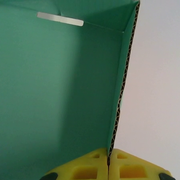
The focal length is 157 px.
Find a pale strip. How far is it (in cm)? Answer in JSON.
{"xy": [60, 18], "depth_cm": 12.1}
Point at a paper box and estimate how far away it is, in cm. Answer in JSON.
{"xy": [38, 99], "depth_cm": 11.4}
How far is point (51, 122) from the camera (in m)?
0.115
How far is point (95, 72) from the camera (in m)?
0.124
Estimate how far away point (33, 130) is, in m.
0.113
